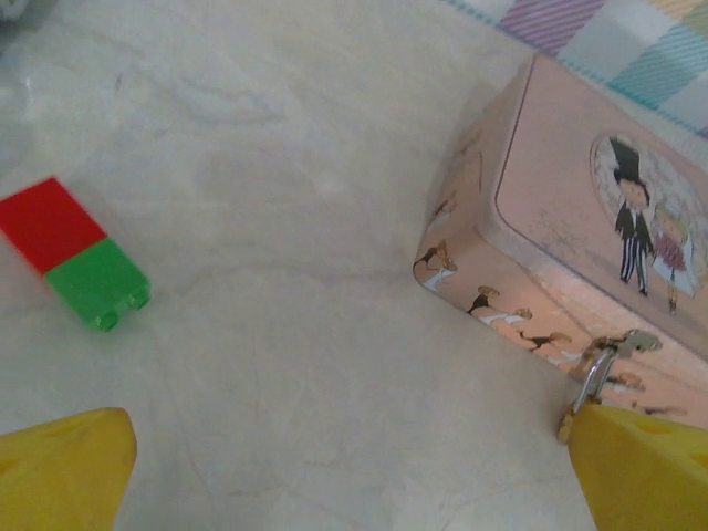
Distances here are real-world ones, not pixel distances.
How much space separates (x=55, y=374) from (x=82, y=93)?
16.3 centimetres

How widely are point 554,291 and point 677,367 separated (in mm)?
101

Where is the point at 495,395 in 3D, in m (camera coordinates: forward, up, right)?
(0.283, -0.084, 0.097)

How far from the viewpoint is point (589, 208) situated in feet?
0.854

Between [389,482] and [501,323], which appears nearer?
[389,482]

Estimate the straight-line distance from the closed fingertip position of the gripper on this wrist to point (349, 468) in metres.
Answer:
0.155

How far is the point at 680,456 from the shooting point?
67 mm

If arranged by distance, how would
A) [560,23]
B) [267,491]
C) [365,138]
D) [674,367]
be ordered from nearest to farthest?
[267,491]
[674,367]
[365,138]
[560,23]

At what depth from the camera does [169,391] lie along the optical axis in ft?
0.692

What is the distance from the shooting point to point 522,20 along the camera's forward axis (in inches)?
19.35

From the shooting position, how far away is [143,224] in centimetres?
23.8

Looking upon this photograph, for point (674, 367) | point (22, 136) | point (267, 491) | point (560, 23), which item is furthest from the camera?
point (560, 23)

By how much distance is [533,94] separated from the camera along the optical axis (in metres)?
0.284

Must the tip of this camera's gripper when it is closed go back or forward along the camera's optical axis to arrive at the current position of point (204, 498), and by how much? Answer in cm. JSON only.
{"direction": "forward", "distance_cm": 10.6}

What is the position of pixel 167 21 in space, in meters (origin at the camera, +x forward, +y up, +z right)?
(0.299, 0.171, -0.125)

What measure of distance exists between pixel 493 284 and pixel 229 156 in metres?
0.183

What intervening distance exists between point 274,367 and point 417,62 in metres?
0.305

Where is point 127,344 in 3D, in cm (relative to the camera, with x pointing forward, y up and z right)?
(21.1, -3.8, -10.8)

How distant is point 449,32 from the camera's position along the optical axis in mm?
435

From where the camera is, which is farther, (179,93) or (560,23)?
(560,23)

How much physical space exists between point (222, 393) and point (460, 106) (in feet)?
1.041

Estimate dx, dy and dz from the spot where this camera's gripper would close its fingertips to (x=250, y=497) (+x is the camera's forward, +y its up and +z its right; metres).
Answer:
(0.113, -0.075, -0.047)

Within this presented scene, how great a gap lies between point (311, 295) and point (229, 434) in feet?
0.290

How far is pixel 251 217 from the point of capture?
26.5 centimetres

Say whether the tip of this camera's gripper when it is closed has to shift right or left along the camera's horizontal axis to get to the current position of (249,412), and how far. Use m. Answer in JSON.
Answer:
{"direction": "left", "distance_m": 0.051}

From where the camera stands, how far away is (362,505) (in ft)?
0.737
